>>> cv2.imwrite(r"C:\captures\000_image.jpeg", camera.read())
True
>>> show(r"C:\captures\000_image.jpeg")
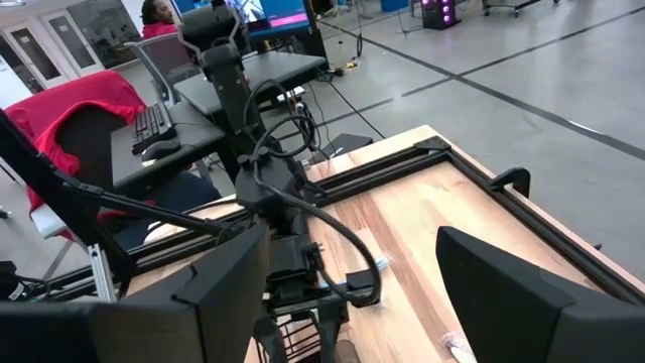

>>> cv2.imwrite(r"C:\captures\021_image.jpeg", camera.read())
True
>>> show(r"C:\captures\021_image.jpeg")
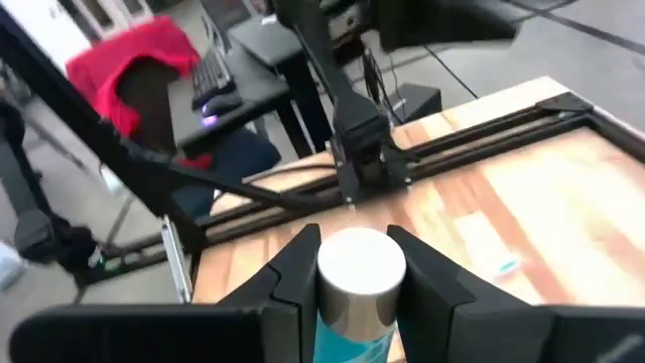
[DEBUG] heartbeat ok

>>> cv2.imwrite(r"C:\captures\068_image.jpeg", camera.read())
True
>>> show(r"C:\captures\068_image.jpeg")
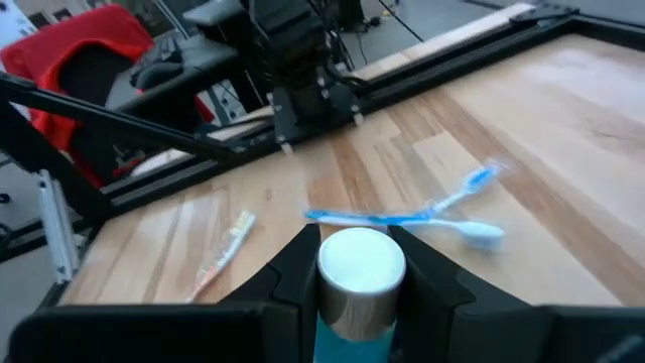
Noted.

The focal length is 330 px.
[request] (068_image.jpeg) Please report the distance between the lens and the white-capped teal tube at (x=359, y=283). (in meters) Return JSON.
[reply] {"result_m": 0.08}
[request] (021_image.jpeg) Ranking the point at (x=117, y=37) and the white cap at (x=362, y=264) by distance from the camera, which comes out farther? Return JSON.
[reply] {"result": "point at (x=117, y=37)"}
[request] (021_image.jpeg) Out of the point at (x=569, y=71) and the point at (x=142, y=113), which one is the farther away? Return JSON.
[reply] {"result": "point at (x=569, y=71)"}
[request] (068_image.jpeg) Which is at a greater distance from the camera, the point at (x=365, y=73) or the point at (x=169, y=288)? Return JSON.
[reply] {"result": "point at (x=365, y=73)"}
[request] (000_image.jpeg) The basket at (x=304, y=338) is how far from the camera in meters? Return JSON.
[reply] {"result_m": 0.46}
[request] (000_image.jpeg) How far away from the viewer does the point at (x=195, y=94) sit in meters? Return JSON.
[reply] {"result_m": 1.22}
